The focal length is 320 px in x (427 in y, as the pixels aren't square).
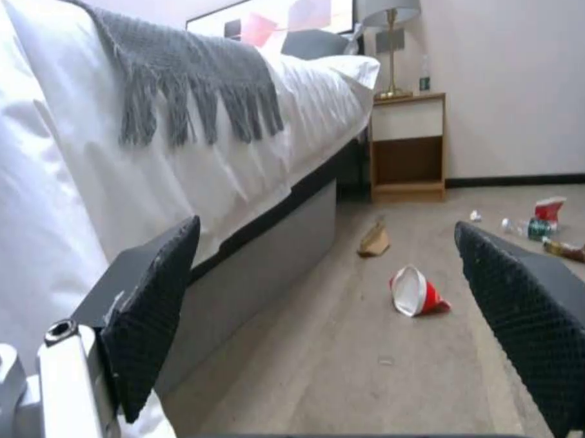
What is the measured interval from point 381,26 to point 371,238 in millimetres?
1165

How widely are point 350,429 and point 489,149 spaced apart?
175.8 cm

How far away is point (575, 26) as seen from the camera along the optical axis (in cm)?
157.3

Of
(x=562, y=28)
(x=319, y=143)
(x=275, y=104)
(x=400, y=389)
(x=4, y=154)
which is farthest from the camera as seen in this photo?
(x=562, y=28)

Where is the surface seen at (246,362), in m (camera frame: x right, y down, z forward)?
(-0.095, 0.227, 0.662)

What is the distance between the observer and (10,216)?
0.781 ft

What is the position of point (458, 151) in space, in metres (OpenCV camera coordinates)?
(0.978, -0.299, 1.870)

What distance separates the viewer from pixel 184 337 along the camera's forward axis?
0.641m

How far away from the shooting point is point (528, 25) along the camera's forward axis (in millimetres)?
1635

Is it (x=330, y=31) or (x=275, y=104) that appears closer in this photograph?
(x=275, y=104)

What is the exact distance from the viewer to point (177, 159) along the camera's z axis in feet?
1.510

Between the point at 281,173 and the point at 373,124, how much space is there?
1.095 meters

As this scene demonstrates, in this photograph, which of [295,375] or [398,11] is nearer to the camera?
[295,375]

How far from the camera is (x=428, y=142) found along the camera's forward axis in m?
1.850

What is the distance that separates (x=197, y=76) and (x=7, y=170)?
0.319m

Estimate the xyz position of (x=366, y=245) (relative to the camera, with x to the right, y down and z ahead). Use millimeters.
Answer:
(265, 71, 1141)

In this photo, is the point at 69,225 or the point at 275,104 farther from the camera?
the point at 275,104

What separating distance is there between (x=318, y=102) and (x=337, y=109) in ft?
0.681

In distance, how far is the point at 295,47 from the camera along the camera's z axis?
1753 millimetres

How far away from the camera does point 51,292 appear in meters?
0.238

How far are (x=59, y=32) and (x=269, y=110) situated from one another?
0.428 meters

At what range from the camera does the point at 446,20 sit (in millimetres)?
1760

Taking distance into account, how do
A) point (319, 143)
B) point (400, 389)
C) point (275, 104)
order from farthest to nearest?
point (319, 143) > point (275, 104) > point (400, 389)
